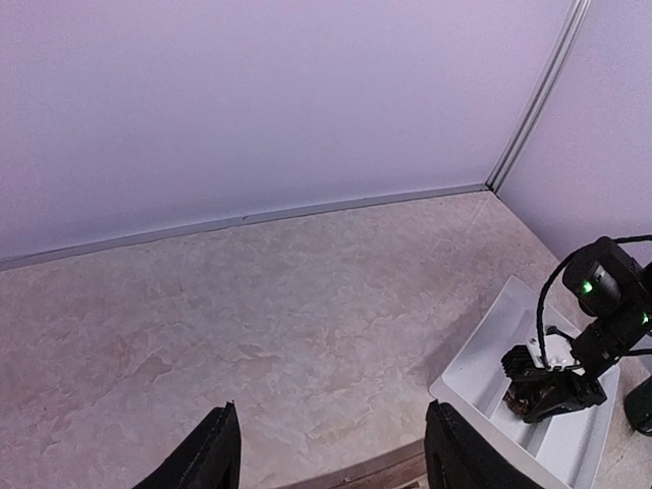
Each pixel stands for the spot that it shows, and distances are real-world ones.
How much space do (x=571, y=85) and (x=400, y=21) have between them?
0.477 meters

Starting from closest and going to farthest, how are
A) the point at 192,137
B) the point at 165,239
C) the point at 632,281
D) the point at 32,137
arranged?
1. the point at 632,281
2. the point at 32,137
3. the point at 192,137
4. the point at 165,239

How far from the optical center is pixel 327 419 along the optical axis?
0.351 metres

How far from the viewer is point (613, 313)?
29.3cm

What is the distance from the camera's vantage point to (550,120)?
2.276 ft

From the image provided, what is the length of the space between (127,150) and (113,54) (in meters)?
0.128

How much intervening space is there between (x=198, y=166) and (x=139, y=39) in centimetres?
19.7

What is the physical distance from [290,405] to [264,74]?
392mm

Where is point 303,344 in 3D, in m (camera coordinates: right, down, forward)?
(-0.028, 0.117, 0.411)

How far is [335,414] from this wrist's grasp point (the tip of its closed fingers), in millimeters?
293

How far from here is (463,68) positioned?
554 mm

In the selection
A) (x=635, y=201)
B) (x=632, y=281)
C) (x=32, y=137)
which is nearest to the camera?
(x=632, y=281)

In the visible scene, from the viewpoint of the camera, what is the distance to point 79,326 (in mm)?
348

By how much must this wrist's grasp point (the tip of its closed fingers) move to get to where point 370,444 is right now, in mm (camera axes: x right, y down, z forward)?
(44, 159, 244)

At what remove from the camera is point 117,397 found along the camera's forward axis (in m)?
0.306

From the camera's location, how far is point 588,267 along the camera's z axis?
0.970 feet

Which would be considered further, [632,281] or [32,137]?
[32,137]

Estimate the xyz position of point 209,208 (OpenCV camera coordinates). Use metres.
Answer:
(-0.180, -0.056, 0.530)

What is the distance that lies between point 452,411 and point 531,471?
1.282 feet

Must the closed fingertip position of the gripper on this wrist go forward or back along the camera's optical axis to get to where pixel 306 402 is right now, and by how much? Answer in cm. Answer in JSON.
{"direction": "forward", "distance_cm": 26.5}

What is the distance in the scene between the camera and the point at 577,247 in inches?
27.33

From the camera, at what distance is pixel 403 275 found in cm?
53.2

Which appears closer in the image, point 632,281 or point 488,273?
point 632,281

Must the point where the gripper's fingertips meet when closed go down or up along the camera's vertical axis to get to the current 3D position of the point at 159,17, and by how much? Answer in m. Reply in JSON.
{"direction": "up", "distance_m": 0.293}

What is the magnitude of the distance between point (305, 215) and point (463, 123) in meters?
0.370

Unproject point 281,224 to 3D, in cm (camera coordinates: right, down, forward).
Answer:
(-7.0, -3.1, 55.2)

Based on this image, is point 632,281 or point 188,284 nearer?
point 632,281
